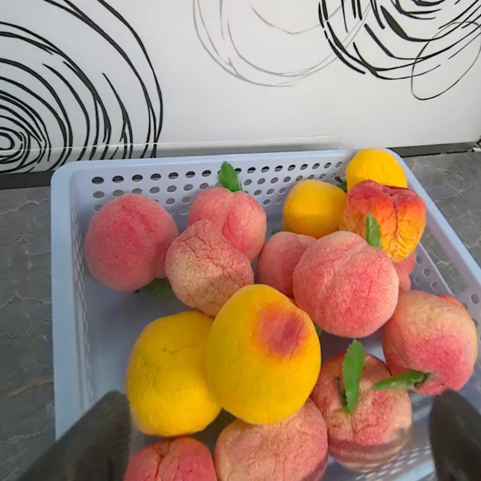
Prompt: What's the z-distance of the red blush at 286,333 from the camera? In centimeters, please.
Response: 21.1cm or so.

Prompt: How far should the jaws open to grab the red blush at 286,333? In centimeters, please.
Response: 2.9cm wide.

